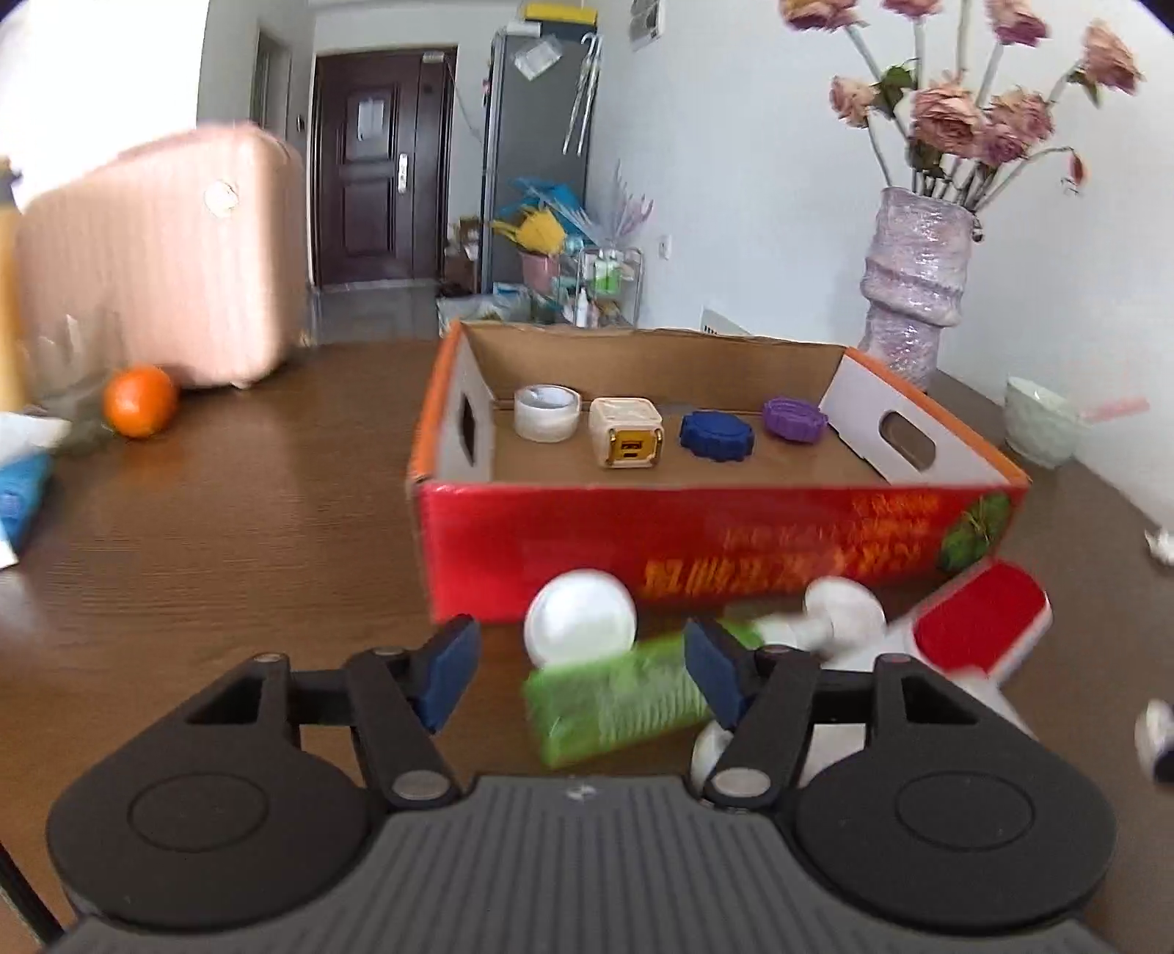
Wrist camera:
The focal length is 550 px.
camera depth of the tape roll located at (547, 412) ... 14.0 in
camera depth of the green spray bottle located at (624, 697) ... 6.7 in
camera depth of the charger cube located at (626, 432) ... 13.1 in
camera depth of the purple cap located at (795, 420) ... 15.3 in
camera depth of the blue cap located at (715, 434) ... 14.3 in
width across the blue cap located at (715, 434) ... 2.1 in
